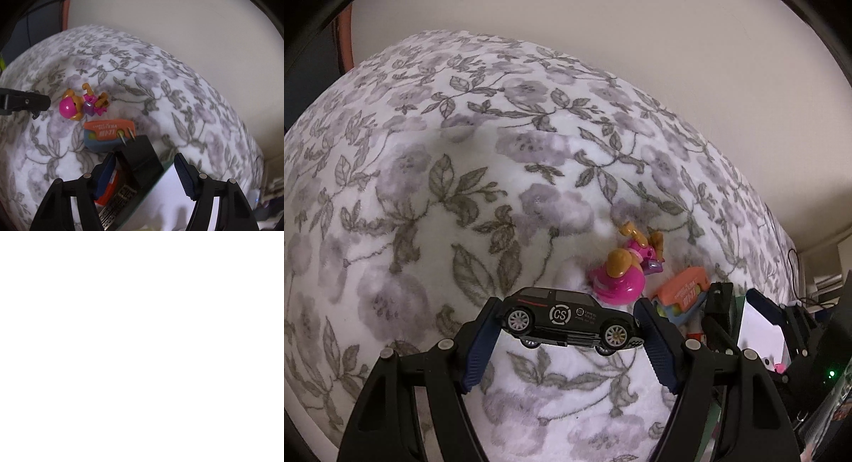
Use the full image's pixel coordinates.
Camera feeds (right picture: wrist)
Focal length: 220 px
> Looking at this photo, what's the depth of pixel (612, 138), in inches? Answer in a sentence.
Looking through the camera, pixel (612, 138) is about 9.2 inches away.
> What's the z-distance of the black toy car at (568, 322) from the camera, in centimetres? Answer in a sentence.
Measured from the camera, the black toy car at (568, 322) is 9.4 centimetres away.
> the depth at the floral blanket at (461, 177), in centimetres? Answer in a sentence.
Measured from the camera, the floral blanket at (461, 177) is 16.6 centimetres away.
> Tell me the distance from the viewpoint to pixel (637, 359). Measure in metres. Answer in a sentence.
Seen from the camera, pixel (637, 359) lies at a depth of 0.157 metres.
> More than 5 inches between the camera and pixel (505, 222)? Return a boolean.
true
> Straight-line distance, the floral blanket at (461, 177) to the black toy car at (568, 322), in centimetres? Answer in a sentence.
The floral blanket at (461, 177) and the black toy car at (568, 322) sit about 14.8 centimetres from each other.
